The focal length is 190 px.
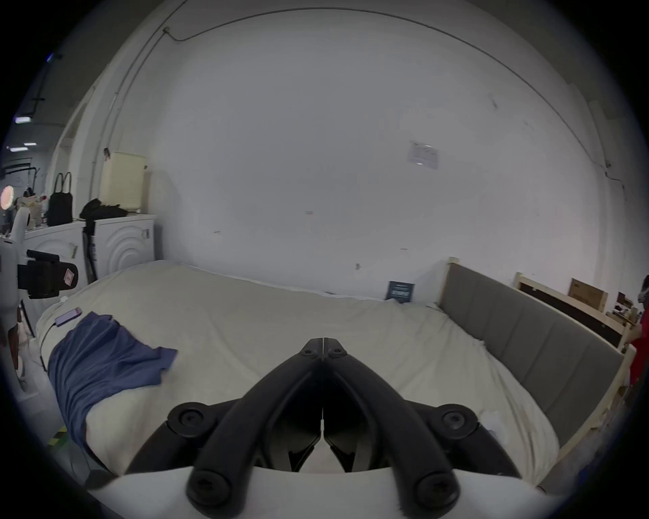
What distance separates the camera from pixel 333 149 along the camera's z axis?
1068 millimetres

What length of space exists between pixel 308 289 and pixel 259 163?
2.919 feet

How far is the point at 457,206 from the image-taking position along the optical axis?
1069mm

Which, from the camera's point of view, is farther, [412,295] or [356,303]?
[412,295]

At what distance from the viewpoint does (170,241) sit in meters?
1.258

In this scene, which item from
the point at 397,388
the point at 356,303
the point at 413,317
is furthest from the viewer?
the point at 356,303

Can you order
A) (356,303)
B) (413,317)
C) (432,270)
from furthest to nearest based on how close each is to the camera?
(432,270)
(356,303)
(413,317)

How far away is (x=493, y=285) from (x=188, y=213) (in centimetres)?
194.2

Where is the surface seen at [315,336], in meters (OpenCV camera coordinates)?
(-0.035, 0.286, 0.679)

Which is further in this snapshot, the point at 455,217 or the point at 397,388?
the point at 455,217

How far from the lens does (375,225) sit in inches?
44.81

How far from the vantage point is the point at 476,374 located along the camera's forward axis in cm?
45.1

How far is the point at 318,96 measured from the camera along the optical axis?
3.256 ft

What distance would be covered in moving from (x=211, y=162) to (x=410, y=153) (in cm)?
137.6

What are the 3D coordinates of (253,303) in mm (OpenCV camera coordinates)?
(-334, 205, 841)

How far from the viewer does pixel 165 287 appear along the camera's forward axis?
76.2 cm

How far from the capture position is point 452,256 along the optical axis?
1.088m

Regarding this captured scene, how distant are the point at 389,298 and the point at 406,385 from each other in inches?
31.20

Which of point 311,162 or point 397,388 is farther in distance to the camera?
point 311,162

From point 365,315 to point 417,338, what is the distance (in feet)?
0.904

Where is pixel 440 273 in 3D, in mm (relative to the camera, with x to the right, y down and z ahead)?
(789, 92, 1159)

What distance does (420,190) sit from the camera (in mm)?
1074

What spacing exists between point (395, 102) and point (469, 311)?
4.486 feet
